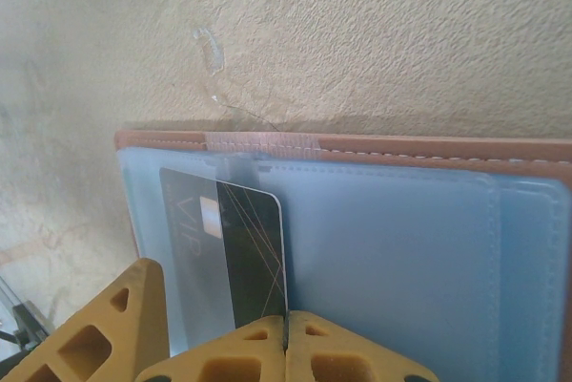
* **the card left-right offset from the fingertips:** Left 0.7 inches
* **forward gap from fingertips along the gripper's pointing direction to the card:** 1.0 inches
